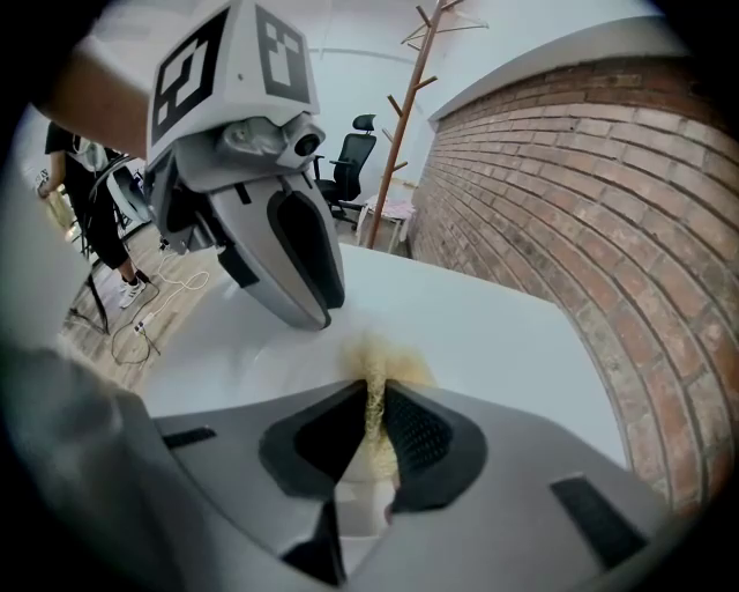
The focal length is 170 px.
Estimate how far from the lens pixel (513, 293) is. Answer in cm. I'd say 26.9 centimeters.
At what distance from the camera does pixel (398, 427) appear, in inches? It's about 3.2 inches away.
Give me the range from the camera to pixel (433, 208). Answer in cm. I'd estimate 129.3 centimeters.
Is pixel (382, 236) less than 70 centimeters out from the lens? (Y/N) N
